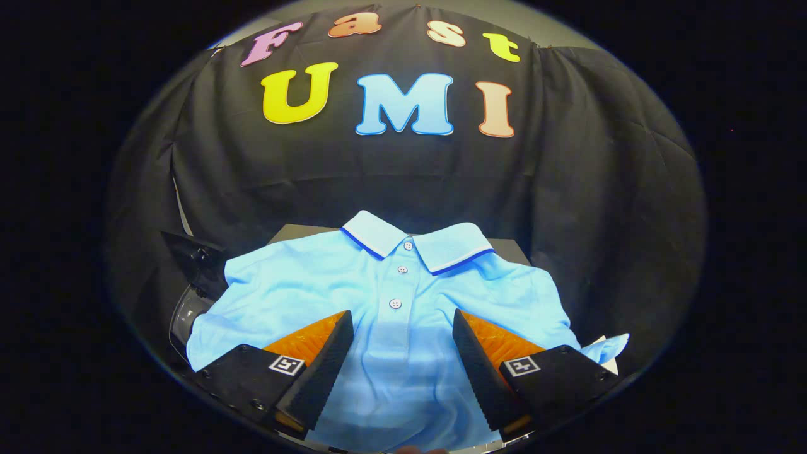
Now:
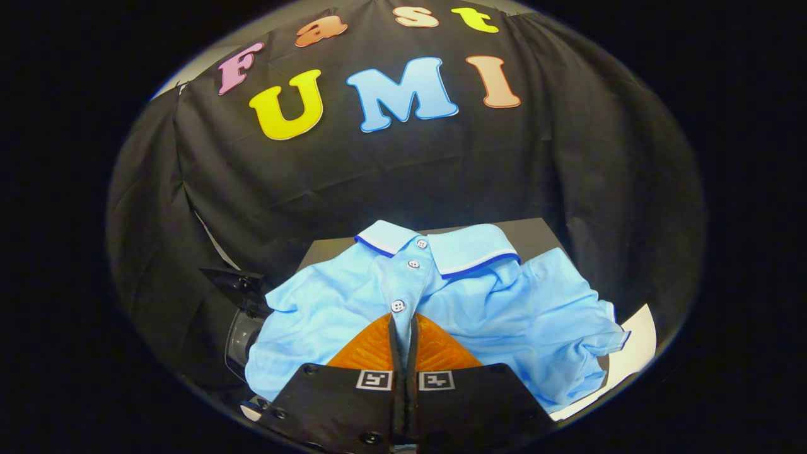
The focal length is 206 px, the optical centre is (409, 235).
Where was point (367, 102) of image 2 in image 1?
[369, 105]
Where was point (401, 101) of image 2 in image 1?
[401, 111]
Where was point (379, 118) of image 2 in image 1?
[375, 123]
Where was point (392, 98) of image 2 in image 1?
[394, 106]
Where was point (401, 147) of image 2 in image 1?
[388, 156]
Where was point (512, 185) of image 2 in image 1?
[484, 212]
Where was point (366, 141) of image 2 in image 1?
[356, 143]
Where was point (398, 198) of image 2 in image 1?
[371, 206]
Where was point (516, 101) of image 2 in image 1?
[509, 132]
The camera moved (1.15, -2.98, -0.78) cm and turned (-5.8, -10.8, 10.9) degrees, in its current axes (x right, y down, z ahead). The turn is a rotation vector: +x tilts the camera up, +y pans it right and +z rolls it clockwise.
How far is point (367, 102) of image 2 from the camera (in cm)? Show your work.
In image 1: (369, 105)
Lens distortion: too large to triangulate
Depth by eye ≈ 58.9 cm
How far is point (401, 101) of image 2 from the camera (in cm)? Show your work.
In image 1: (401, 111)
Lens distortion: too large to triangulate
Depth by eye ≈ 59.6 cm
